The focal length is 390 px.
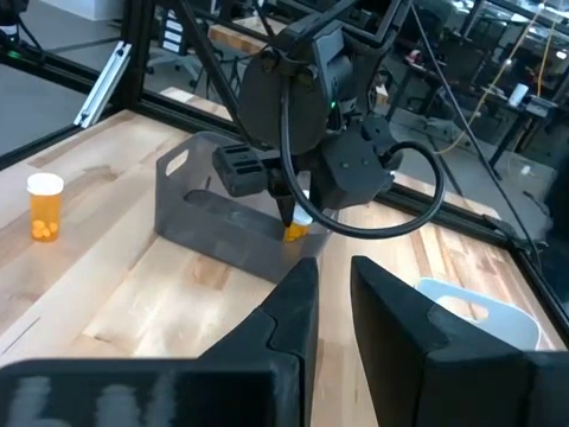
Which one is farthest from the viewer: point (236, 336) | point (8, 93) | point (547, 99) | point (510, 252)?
point (547, 99)

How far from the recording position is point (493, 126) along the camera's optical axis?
13.163ft

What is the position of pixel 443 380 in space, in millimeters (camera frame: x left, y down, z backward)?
(-22, 23, -53)

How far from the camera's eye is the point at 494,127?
13.154 ft

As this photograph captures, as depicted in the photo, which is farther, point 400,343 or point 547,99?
point 547,99

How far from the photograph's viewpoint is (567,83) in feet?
12.70

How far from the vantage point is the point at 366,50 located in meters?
0.26

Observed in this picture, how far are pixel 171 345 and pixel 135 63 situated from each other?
478mm

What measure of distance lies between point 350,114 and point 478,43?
13.920ft

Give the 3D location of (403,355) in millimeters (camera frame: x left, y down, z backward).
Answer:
(-21, 25, -67)

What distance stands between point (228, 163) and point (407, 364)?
10.72 inches

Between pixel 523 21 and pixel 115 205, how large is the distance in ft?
14.92

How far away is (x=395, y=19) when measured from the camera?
255 millimetres

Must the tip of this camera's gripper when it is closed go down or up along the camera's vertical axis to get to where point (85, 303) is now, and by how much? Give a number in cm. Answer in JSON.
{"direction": "down", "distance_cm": 5.6}

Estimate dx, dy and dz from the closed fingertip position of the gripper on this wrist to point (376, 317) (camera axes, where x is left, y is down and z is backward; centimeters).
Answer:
(-0.3, 0.4, 2.7)

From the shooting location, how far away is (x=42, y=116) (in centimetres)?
228.1

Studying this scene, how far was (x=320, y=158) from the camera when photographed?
29.9 centimetres

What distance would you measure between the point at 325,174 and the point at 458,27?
4220mm

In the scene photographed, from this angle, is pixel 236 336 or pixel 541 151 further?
pixel 541 151

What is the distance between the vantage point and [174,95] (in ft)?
2.55

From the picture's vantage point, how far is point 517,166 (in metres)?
4.39

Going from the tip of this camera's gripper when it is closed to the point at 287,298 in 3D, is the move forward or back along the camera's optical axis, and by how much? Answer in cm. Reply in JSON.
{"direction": "back", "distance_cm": 3.0}

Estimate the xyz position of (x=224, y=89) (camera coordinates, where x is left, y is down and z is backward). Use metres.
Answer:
(0.096, -0.200, -0.628)

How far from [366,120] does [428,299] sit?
0.26 metres

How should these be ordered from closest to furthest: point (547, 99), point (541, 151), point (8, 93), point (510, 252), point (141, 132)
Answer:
1. point (141, 132)
2. point (510, 252)
3. point (8, 93)
4. point (547, 99)
5. point (541, 151)

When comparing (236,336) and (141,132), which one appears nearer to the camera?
(236,336)

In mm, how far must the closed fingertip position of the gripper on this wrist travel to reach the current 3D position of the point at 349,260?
394
